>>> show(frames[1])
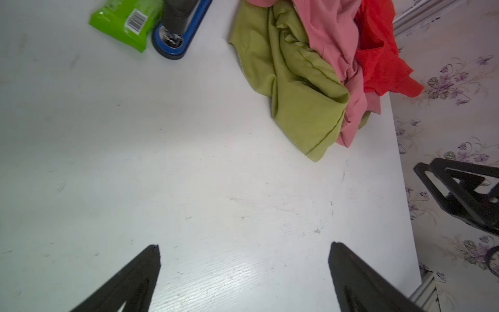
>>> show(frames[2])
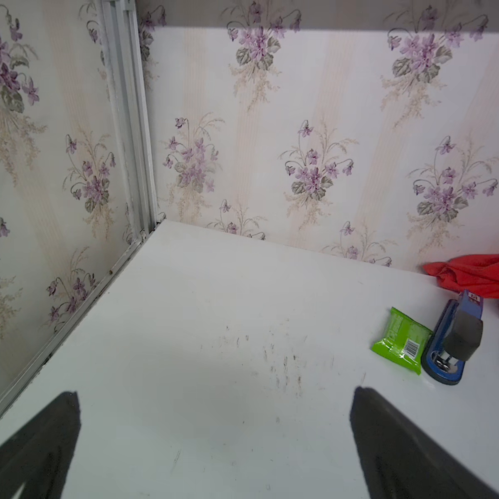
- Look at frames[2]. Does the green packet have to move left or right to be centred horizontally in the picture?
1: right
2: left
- 2
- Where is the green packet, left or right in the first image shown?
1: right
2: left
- 2
